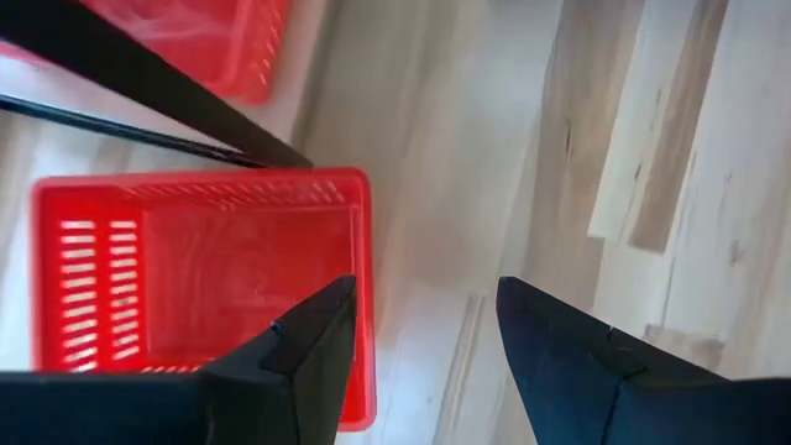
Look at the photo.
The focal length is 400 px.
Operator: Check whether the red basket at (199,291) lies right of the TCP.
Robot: No
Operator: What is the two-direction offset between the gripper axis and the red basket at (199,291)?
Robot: Left by 4.9 inches, down by 2.2 inches
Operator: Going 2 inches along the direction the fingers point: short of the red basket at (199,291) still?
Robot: Yes
